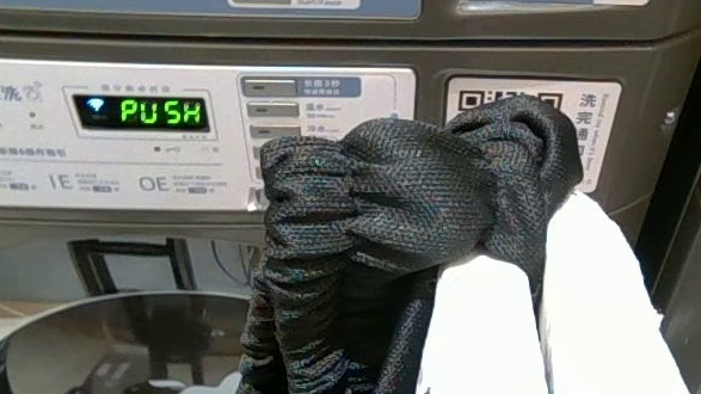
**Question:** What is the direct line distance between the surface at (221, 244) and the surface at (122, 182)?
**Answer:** 0.080 m

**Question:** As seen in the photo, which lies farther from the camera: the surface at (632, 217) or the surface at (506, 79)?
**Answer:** the surface at (632, 217)

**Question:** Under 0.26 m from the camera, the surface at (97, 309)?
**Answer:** nope

